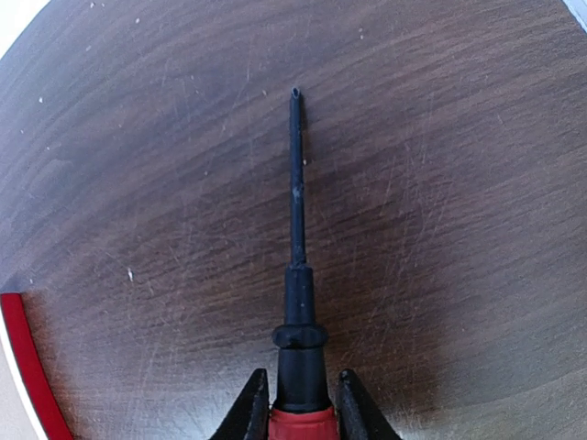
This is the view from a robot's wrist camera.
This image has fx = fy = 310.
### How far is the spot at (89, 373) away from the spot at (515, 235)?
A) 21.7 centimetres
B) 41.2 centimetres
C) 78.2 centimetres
A

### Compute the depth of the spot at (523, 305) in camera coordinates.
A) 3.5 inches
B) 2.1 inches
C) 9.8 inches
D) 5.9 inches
A

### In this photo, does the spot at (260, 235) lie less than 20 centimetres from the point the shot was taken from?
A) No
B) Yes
B

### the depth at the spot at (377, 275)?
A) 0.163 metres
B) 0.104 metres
B

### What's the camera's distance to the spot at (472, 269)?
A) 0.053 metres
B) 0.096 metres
B

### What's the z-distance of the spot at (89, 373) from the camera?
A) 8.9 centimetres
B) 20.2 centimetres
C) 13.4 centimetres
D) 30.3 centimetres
C

